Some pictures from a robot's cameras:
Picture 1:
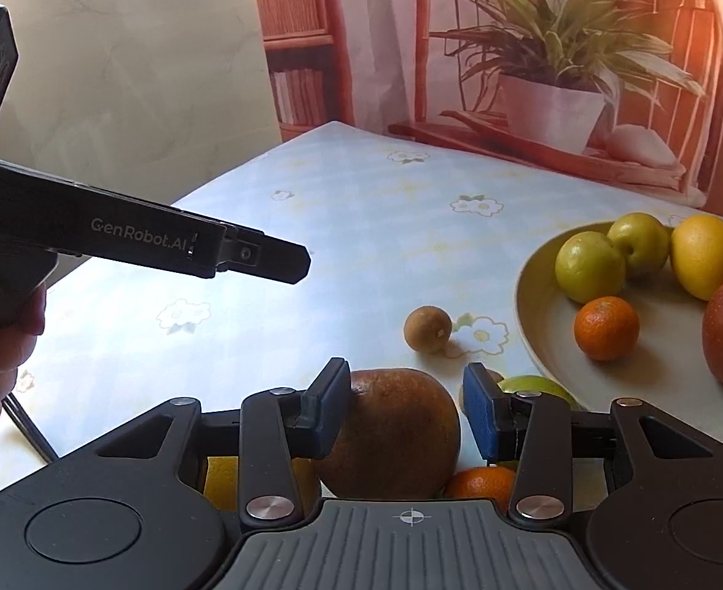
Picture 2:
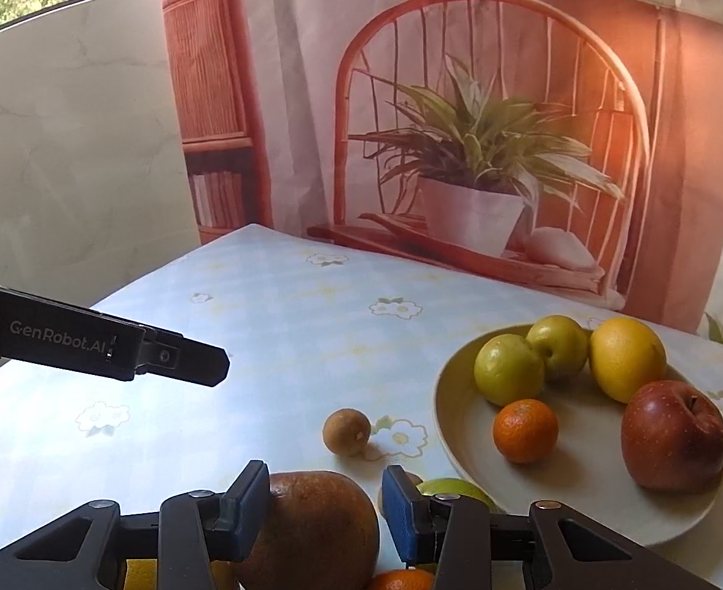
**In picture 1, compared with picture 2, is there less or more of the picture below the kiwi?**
more

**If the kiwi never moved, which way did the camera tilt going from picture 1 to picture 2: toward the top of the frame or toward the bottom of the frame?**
toward the top of the frame

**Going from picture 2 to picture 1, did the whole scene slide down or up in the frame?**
up

